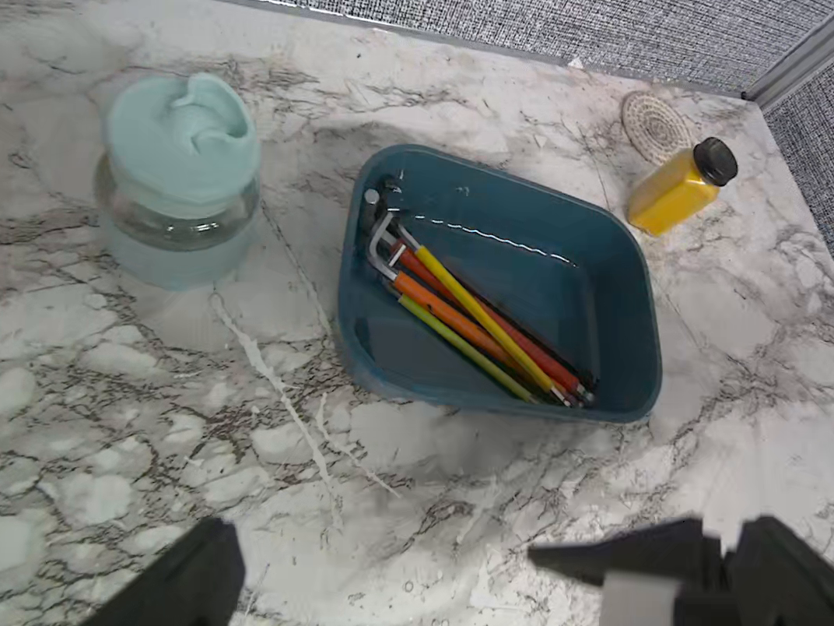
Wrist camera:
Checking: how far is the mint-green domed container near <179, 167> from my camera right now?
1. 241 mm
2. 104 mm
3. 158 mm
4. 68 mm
1
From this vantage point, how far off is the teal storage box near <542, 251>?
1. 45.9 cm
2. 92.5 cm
1
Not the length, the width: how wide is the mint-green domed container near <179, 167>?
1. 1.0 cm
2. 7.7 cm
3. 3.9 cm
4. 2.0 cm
2
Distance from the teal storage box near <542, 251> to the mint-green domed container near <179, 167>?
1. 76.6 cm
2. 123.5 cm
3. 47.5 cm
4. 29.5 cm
4
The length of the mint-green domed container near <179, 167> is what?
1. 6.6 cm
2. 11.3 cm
2
